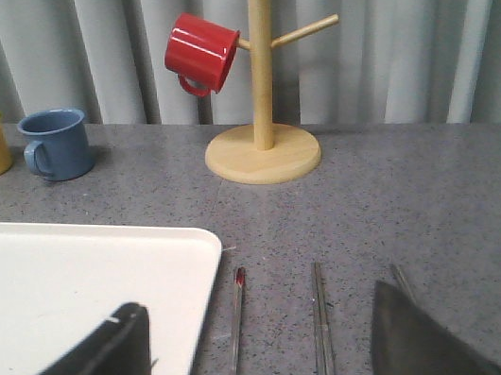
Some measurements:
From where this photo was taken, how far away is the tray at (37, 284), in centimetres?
41.3
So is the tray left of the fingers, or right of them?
left
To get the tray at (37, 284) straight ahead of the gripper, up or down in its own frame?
down
